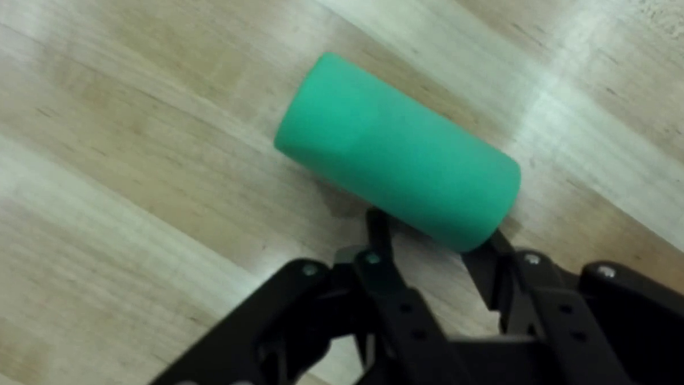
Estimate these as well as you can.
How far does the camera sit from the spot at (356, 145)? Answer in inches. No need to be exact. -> Looks like 5 in.
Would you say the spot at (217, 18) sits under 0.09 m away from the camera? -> no
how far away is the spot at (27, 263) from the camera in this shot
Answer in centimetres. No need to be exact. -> Looks like 18 cm.
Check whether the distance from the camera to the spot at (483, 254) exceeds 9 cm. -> yes
